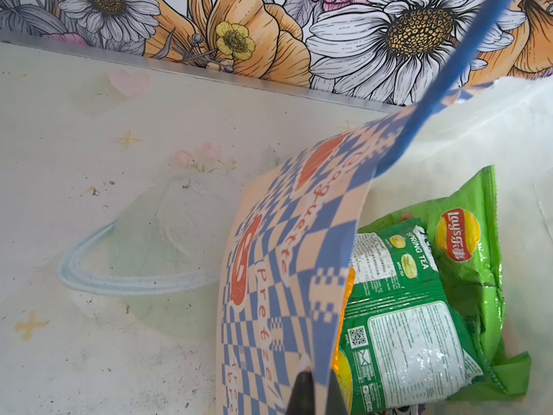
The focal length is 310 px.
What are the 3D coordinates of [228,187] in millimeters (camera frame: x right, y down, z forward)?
(-60, -25, 430)

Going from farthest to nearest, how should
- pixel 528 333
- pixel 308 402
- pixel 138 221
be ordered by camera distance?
pixel 138 221, pixel 528 333, pixel 308 402

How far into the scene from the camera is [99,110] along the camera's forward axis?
44.5cm

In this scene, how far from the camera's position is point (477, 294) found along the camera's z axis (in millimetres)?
208

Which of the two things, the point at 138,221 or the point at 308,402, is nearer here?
the point at 308,402

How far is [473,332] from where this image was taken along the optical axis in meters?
0.21

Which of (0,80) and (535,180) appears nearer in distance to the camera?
(535,180)

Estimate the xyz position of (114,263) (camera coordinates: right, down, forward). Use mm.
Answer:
(-170, 56, 362)

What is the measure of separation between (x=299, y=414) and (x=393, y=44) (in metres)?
0.55

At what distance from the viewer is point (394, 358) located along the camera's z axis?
0.20 m

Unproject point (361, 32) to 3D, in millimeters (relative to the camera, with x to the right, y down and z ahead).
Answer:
(135, -255, 480)

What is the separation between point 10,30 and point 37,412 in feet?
1.54

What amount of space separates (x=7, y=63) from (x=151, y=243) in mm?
294

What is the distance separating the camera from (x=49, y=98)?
43.7cm

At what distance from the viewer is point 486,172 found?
22.0 cm

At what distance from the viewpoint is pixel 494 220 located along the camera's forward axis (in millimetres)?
213

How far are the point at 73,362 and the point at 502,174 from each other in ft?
1.38

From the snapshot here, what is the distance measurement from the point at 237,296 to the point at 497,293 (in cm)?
18.5

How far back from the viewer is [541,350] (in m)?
0.20

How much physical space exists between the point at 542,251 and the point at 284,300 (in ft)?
0.77

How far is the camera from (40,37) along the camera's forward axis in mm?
496

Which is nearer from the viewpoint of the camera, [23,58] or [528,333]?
[528,333]

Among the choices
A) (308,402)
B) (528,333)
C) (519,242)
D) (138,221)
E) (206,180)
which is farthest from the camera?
(206,180)
